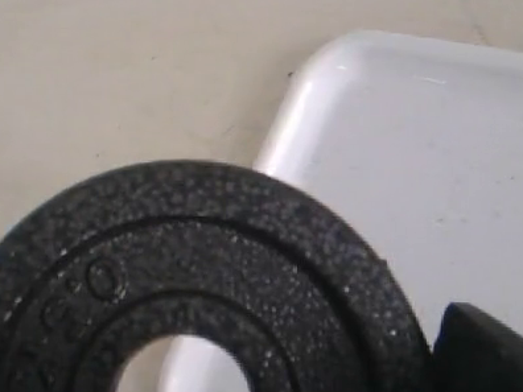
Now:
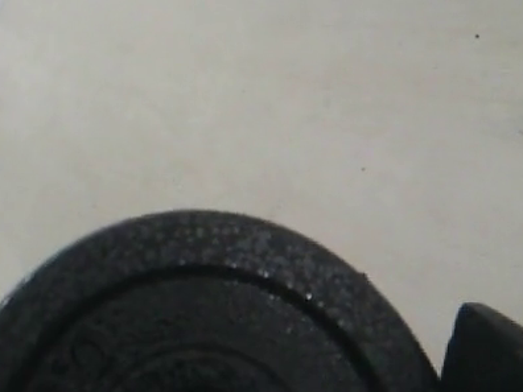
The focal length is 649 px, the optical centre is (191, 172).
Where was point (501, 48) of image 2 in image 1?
[100, 171]
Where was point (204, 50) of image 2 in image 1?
out of view
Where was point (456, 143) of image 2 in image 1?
hidden
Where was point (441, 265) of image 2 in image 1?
hidden
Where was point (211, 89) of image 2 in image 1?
out of view
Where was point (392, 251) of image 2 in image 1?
hidden
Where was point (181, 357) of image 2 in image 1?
moved
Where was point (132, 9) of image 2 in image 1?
out of view
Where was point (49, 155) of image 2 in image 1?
out of view
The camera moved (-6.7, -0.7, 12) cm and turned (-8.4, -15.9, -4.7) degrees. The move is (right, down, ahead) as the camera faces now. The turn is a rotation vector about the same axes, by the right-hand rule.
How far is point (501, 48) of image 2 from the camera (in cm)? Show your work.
Match in image 1: (100, 171)
Lens distortion: small
Corrected for the turn = (100, 171) rotated by (8.4, 15.9, 4.7) degrees = (286, 75)
Disparity in x = 286 − 501 = -215 px
Pixels from centre = 286 − 191 = 95 px
Depth = (focal length × move right − pixels from centre × move ahead) / disparity = (649 × (-6.7) − 95 × 12) / (-215) = (-4348.3 − 1140) / (-215) = -5488.3 / (-215) = 25.5 cm
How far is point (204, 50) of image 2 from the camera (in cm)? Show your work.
Match in image 1: out of view, so can't triangulate
Depth ≈ 44.0 cm
